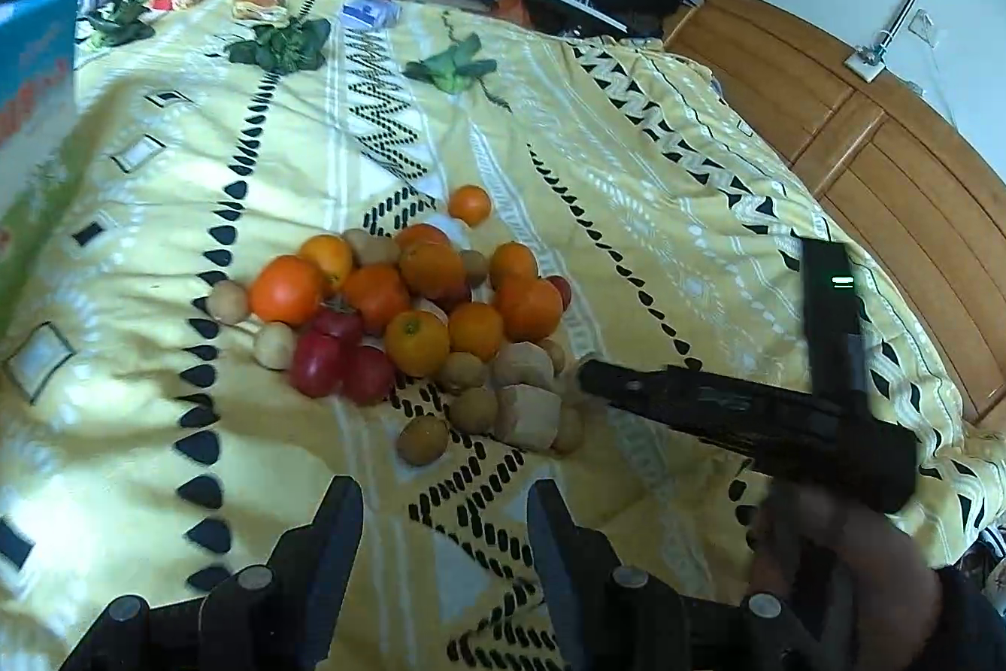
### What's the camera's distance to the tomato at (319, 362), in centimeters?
The tomato at (319, 362) has a depth from the camera of 21.3 centimeters.

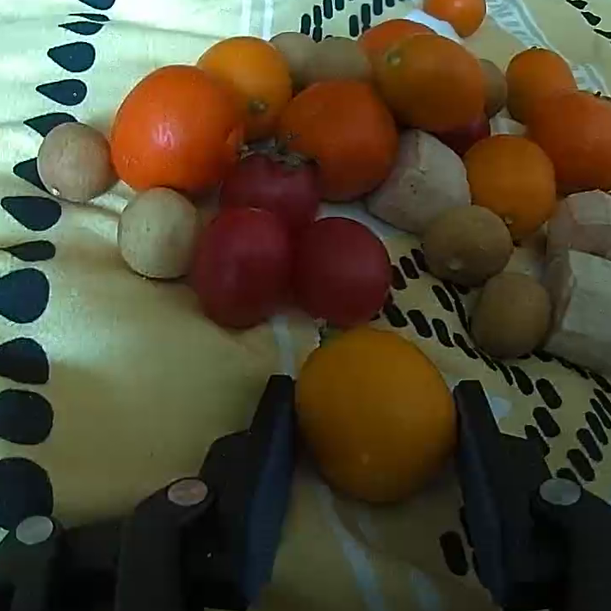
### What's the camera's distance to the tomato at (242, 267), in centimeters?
The tomato at (242, 267) has a depth from the camera of 12.1 centimeters.

